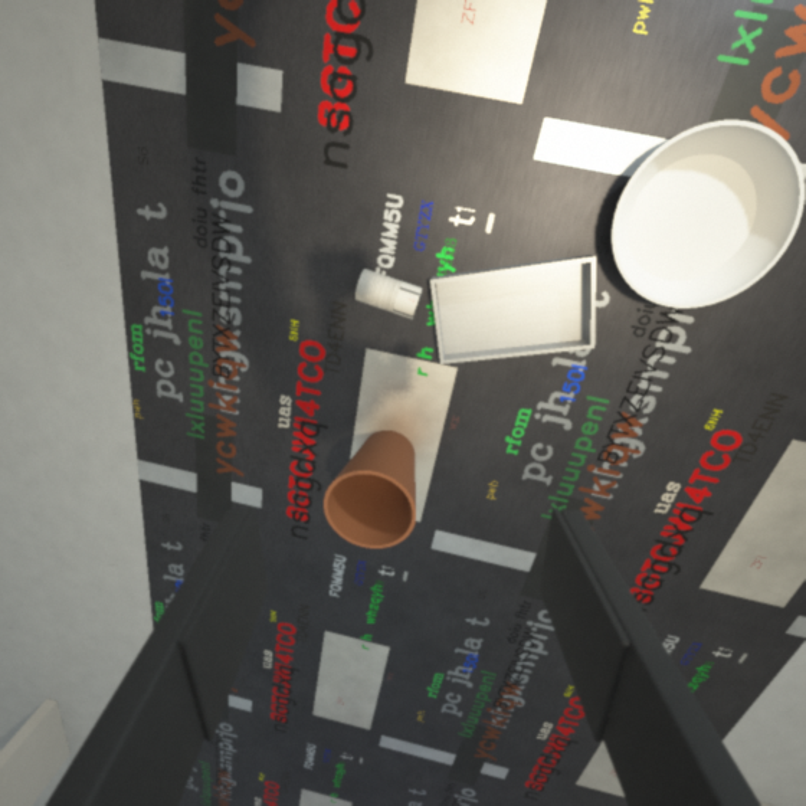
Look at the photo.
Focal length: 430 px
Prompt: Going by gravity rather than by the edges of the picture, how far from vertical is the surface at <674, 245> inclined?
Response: 90°.

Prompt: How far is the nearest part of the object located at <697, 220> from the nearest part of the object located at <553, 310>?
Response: 12mm.

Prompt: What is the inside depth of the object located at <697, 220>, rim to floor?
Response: 21mm.

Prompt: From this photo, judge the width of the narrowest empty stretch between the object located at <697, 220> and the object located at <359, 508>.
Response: 221mm.

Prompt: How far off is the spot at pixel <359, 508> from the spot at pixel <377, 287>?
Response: 194mm.

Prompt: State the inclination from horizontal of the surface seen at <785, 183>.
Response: 60°.

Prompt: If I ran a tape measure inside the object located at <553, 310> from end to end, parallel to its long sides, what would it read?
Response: 117mm.

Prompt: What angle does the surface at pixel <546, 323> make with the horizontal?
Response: 0°.

